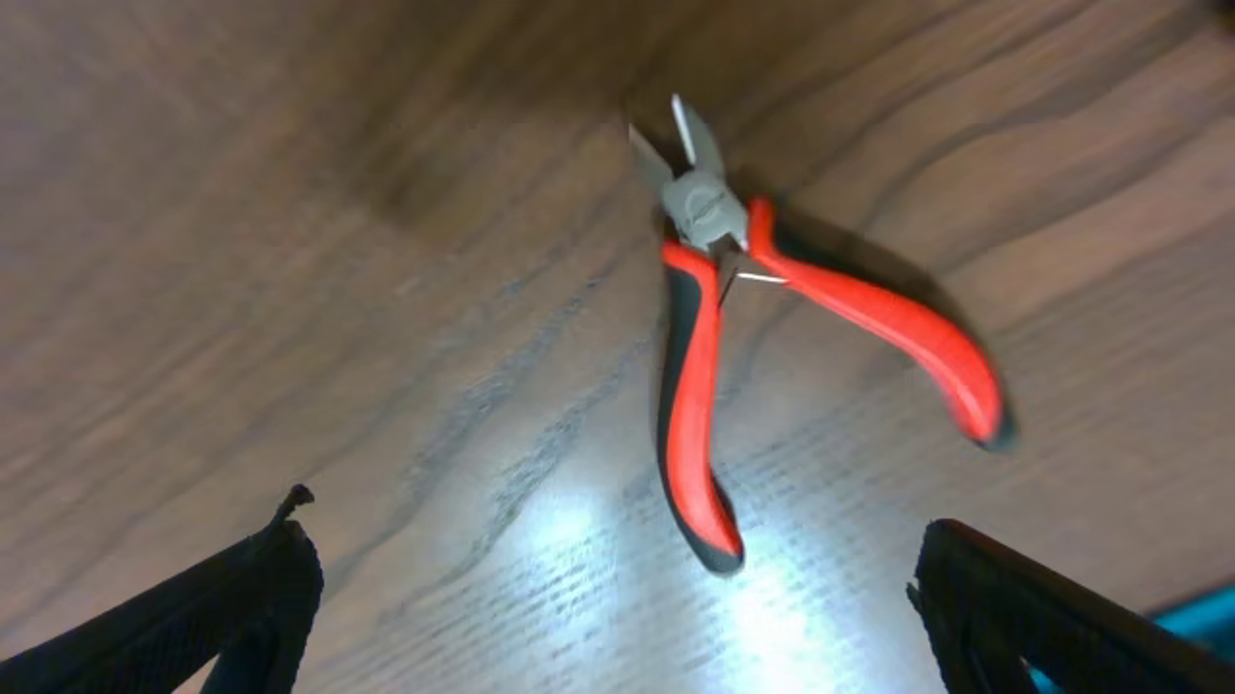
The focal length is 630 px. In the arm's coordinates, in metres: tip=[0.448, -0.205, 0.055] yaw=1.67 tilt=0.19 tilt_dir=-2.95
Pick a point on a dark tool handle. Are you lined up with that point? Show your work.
Dark tool handle: at (691, 349)
Spot straight below the gripper: (617, 426)
Error right in the image ~ 0.016 m
Error up in the image ~ 0.023 m
Image right, in the arm's axes = (cos(yaw), sin(yaw)) = (cos(1.67), sin(1.67)) = (-0.099, 0.995)
Image up, in the arm's axes = (-sin(yaw), cos(yaw)) = (-0.995, -0.099)
Move = error right * image right + error up * image up = 0.016 * (-0.099, 0.995) + 0.023 * (-0.995, -0.099) = (-0.024, 0.014) m
New position = tip + move = (0.448, -0.205) + (-0.024, 0.014) = (0.424, -0.191) m
Length of the move = sqrt((-0.024)**2 + 0.014**2) = 0.028 m
Lined up (within 0.02 m)? 0.028 >= 0.02, so no
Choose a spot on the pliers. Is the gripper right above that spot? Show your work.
Pliers: at (718, 222)
Spot straight below the gripper: (617, 426)
Error right in the image ~ 0.021 m
Error up in the image ~ 0.050 m
Image right, in the arm's axes = (cos(yaw), sin(yaw)) = (cos(1.67), sin(1.67)) = (-0.099, 0.995)
Image up, in the arm's axes = (-sin(yaw), cos(yaw)) = (-0.995, -0.099)
Move = error right * image right + error up * image up = 0.021 * (-0.099, 0.995) + 0.050 * (-0.995, -0.099) = (-0.052, 0.016) m
New position = tip + move = (0.448, -0.205) + (-0.052, 0.016) = (0.396, -0.189) m
Length of the move = sqrt((-0.052)**2 + 0.016**2) = 0.054 m
Lined up (within 0.02 m)? 0.054 >= 0.02, so no
